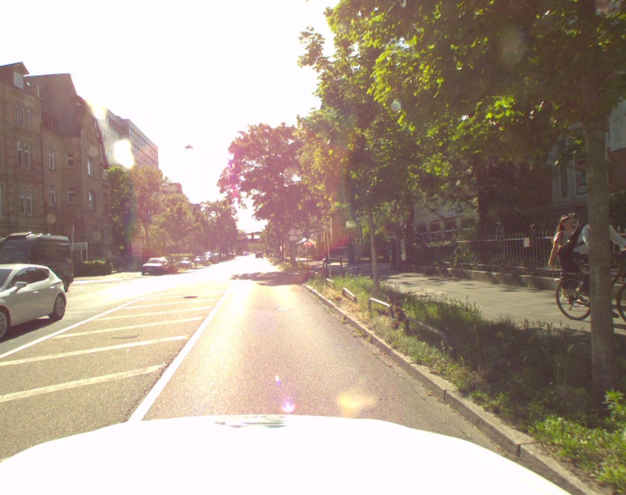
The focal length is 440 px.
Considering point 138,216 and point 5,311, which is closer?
point 5,311

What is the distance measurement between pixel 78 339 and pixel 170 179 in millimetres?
60234

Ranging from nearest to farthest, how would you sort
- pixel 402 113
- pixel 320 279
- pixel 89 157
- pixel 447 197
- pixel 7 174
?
1. pixel 402 113
2. pixel 320 279
3. pixel 447 197
4. pixel 7 174
5. pixel 89 157

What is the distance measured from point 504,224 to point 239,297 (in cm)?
1247

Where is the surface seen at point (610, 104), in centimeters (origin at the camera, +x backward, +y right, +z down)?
(-453, 266, -129)

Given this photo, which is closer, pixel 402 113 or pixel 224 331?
pixel 402 113

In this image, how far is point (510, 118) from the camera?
16.5 feet

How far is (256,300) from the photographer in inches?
503

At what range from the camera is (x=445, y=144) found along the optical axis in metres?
5.77

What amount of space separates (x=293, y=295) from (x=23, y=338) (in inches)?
325

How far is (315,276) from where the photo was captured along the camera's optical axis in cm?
1830

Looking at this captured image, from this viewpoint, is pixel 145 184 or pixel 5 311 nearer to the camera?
pixel 5 311

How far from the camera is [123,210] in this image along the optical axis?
57.6 meters

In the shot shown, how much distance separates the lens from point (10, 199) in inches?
1267

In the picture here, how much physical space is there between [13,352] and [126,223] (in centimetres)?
5980

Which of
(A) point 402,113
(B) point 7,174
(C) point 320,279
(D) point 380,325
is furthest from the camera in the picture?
(B) point 7,174

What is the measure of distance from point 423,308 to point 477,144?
3.90 metres

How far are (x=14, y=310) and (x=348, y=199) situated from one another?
816 centimetres

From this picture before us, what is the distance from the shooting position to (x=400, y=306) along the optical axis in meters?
9.54

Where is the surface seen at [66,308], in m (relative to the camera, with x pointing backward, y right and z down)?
(-10.52, -6.36, 1.56)

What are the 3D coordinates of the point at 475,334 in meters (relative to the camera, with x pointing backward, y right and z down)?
(-6.16, 2.05, 1.12)

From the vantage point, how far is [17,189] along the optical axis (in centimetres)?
3296

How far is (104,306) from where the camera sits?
1185cm
